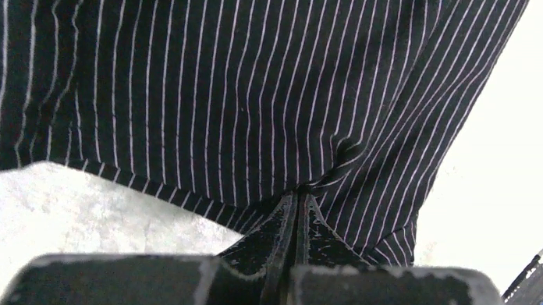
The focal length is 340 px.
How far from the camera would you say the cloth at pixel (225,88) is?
roughly 4.9 inches
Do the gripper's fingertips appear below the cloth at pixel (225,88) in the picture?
yes
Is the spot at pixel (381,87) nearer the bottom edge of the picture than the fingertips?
no
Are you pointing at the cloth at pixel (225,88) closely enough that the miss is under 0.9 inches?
no
